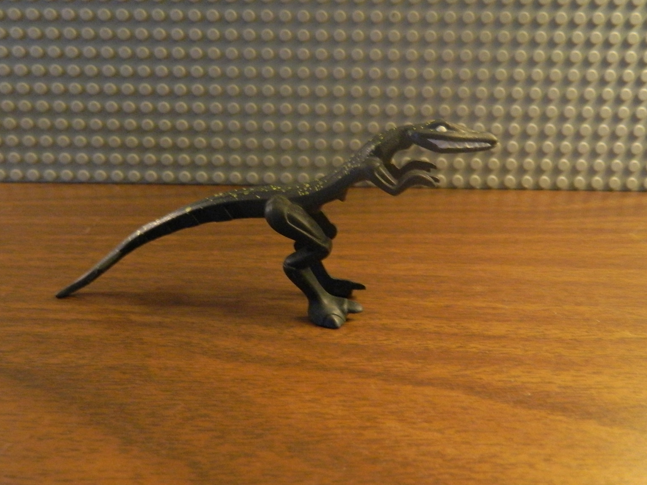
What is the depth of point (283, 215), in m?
0.143
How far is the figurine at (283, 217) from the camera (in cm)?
15.4
